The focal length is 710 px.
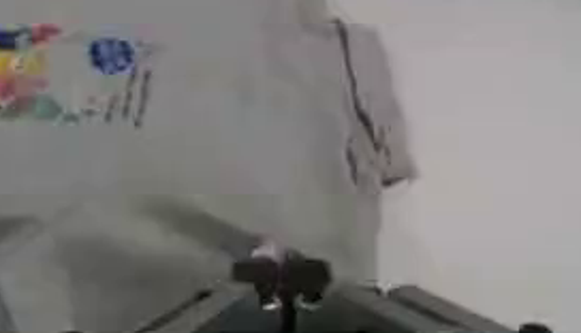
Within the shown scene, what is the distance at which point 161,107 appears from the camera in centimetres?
46.4

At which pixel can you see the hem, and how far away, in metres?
[250, 233], 0.374 metres

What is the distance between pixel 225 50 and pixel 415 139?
0.16 metres

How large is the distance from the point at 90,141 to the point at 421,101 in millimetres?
248

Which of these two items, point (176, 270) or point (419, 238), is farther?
point (419, 238)

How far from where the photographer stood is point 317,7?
63.4 centimetres

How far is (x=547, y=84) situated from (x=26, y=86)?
405 mm

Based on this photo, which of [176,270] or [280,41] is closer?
[176,270]

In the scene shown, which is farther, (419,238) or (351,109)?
(351,109)

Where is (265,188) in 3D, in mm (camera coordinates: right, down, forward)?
(-15, 12, 406)

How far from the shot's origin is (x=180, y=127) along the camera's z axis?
0.45 metres

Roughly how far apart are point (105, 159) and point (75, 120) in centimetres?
4.7

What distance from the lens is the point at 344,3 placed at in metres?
0.67

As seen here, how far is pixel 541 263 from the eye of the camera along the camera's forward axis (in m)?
0.40

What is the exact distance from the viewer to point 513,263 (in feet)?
1.30

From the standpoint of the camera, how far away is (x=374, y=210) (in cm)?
41.4

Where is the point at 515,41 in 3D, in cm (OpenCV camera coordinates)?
(20.4, -11.4, 64.5)

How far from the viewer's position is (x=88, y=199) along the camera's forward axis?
0.38 metres
